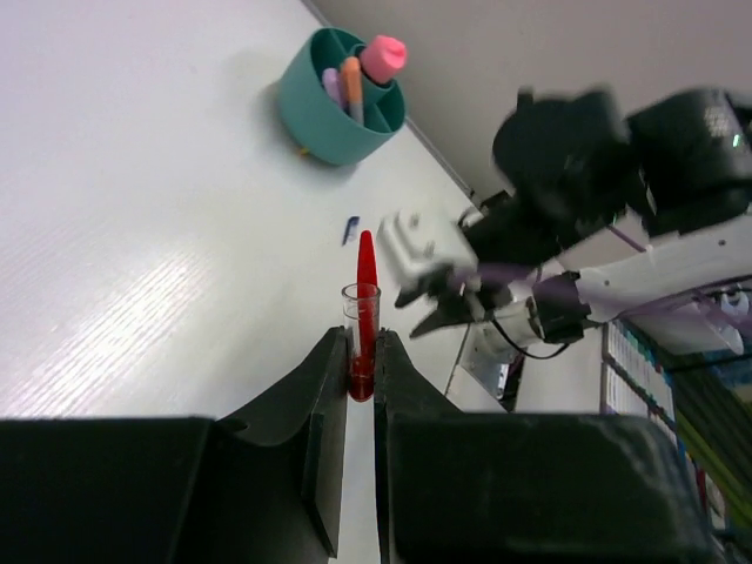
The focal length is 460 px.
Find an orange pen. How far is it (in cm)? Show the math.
Position in the image: (350, 67)
Endpoints: (349, 56), (355, 120)
Apparent size = sqrt((355 - 349)^2 + (120 - 56)^2) = 64 px
Actual size ≈ 6.9 cm
Depth = focal length * actual size / apparent size = 460 * 6.9 / 64 = 49.6 cm
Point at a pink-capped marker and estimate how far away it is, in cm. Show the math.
Position in the image: (382, 58)
Endpoints: (366, 75), (400, 41)
Apparent size = sqrt((400 - 366)^2 + (75 - 41)^2) = 48 px
Actual size ≈ 5.2 cm
Depth = focal length * actual size / apparent size = 460 * 5.2 / 48 = 49.8 cm
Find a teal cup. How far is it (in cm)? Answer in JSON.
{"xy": [322, 128], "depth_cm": 53.0}
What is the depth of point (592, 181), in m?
0.264
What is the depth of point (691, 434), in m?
3.215
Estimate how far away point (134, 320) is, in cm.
38.1
